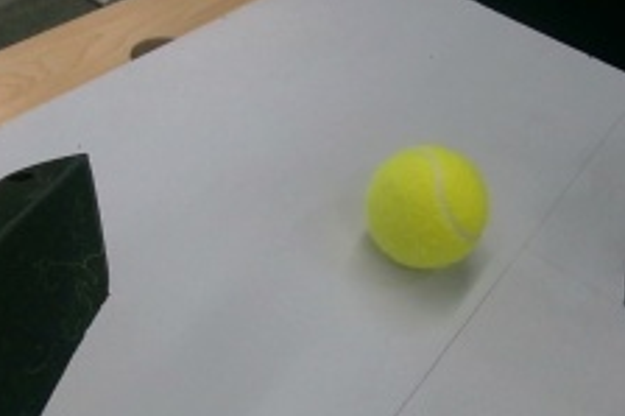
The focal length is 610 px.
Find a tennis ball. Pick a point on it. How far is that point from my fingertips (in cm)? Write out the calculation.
Where the fingertips would meet: pixel (355, 211), depth ≈ 10.8 cm
Tennis ball: pixel (425, 194), depth ≈ 30.3 cm
Ahead = object depth − fingertip depth = 30.3 − 10.8 = 19.5 cm
Right of the fingertips ≈ 4.4 cm
Down from the fingertips ≈ -1.7 cm
Distance = √(ahead² + right² + down²) = √(19.5² + 4.4² + (-1.7)²) = 20.1 cm
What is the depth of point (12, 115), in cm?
41.9
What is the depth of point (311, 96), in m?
0.440
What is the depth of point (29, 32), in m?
1.606
